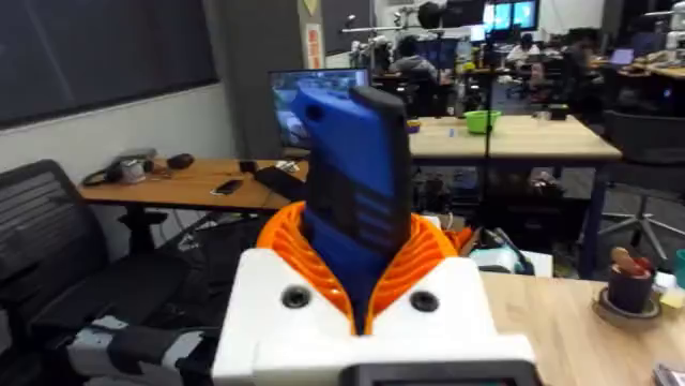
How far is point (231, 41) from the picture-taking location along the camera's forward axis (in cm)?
298.2

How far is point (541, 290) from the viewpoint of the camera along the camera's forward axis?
0.879 metres

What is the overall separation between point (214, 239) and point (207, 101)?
6.409 ft

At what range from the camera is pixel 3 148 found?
5.372 feet

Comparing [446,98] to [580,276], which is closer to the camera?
[580,276]

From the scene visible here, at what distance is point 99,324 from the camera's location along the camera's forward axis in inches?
20.59

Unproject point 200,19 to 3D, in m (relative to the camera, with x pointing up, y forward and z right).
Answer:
(1.185, 2.768, -1.038)

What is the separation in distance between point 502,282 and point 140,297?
50.22 inches

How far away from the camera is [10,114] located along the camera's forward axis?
1661mm

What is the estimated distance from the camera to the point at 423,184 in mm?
3028

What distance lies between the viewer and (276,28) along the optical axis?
288.7cm

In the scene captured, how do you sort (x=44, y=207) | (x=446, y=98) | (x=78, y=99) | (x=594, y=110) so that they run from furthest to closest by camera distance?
1. (x=594, y=110)
2. (x=446, y=98)
3. (x=78, y=99)
4. (x=44, y=207)

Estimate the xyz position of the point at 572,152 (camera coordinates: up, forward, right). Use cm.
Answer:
(18.2, 207.1, 119.1)

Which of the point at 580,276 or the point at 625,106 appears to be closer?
the point at 580,276

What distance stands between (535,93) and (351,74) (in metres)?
5.979

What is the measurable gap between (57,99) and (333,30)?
3843mm

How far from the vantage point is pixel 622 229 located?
8.180 ft
